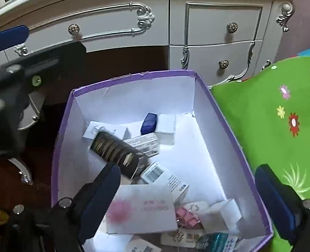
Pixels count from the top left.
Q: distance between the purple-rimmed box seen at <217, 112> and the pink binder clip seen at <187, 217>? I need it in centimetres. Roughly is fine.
roughly 16 centimetres
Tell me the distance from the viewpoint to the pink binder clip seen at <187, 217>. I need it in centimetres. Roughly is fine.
roughly 24 centimetres
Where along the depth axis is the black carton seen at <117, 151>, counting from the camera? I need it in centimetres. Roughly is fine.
roughly 27 centimetres
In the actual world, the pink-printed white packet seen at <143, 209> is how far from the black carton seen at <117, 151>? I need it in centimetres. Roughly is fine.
roughly 9 centimetres
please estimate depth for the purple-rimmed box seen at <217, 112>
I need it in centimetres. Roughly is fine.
roughly 26 centimetres
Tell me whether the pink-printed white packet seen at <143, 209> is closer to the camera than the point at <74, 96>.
yes
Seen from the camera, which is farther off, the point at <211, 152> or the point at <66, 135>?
the point at <211, 152>
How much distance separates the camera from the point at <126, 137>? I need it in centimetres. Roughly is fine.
roughly 36 centimetres
